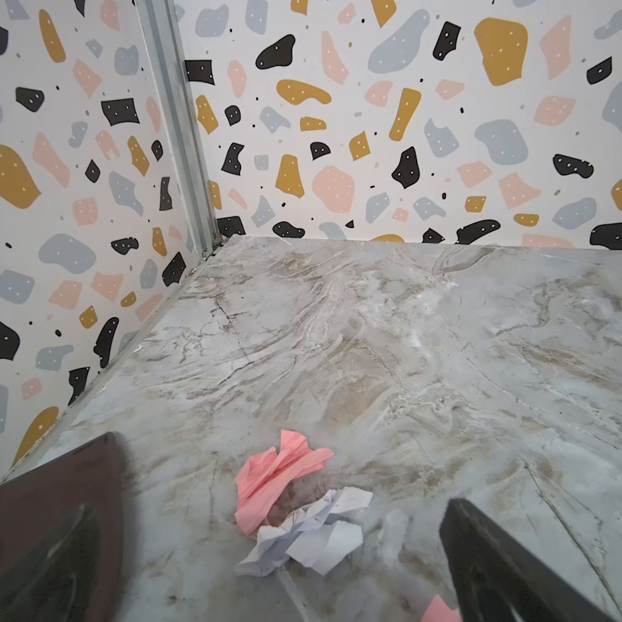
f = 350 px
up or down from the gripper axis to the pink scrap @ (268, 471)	down
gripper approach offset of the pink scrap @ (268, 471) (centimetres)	9.4
